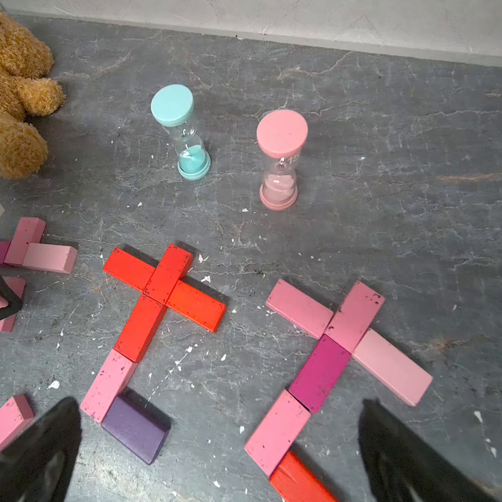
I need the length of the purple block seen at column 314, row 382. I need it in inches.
2.3 in, roughly.

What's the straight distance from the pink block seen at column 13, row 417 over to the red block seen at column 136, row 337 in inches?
Around 5.7 in, point to point.

